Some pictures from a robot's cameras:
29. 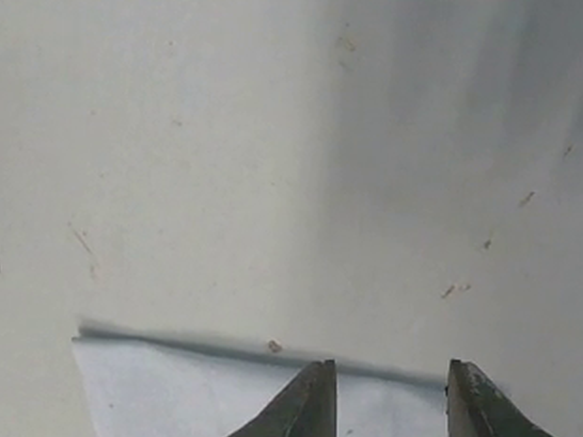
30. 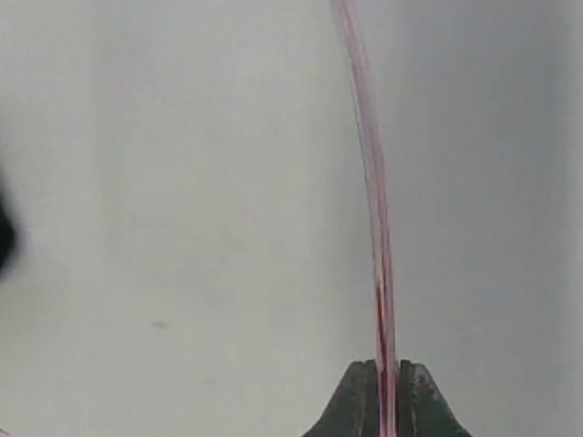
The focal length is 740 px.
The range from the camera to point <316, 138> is 31.6 cm.
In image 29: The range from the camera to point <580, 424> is 17.2 cm.
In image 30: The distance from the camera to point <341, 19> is 31.0 cm.
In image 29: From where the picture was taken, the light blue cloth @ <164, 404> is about 23.9 cm away.
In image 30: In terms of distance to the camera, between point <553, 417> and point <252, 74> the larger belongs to point <252, 74>.
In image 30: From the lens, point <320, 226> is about 31.5 cm away.
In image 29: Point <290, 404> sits 11.5 cm from the camera.
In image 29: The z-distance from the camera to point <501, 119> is 16.6 cm.
